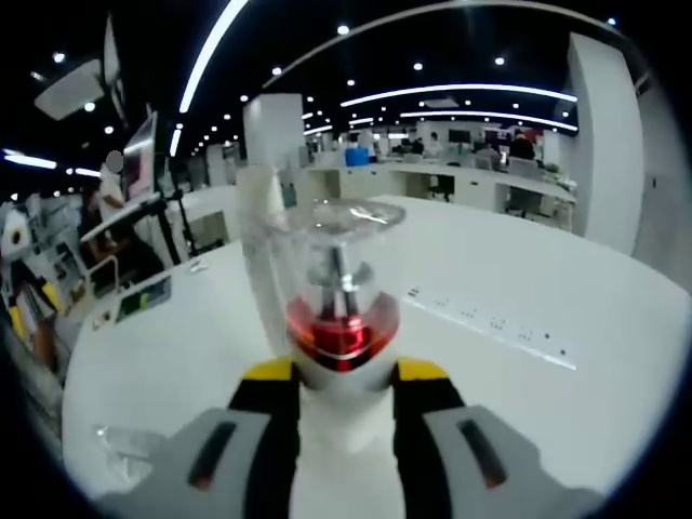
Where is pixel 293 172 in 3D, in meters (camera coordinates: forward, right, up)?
(3.655, -0.915, 1.478)

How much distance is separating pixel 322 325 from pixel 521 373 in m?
0.217

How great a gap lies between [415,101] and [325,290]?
633.0 cm

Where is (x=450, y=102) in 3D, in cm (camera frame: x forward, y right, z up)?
(423.3, 259.7, 389.5)

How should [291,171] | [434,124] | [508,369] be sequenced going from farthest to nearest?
[434,124] → [291,171] → [508,369]

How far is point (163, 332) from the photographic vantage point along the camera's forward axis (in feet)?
0.794

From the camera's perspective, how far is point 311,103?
445.3 centimetres

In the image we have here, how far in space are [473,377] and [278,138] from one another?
4782 mm

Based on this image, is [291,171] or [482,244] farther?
[291,171]

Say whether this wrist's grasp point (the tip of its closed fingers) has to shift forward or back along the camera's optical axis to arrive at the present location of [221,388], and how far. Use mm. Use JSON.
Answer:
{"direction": "forward", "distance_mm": 46}

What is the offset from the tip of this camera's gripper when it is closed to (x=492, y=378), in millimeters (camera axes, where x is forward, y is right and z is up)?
(30, 126, -59)

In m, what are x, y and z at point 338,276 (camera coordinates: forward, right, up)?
(0.070, -0.002, -0.006)

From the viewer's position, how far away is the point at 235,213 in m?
1.817

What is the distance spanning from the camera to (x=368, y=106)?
485.3 centimetres

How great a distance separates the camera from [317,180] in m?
3.602

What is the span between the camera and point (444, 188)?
2.793 m

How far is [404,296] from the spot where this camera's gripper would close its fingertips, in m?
0.183

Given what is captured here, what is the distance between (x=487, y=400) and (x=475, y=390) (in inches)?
0.63

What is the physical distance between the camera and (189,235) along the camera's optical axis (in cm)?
133.8

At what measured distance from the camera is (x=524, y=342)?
0.604ft

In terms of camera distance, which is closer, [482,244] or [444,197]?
[482,244]

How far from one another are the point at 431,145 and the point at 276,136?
365.7cm

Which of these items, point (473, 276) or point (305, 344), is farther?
point (473, 276)

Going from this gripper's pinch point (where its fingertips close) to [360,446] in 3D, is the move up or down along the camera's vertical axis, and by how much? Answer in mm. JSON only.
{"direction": "down", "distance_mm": 82}

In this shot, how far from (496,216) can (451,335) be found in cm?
57.2

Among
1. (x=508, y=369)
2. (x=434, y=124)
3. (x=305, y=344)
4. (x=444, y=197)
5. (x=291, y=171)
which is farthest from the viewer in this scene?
(x=434, y=124)

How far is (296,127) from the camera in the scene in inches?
162.43
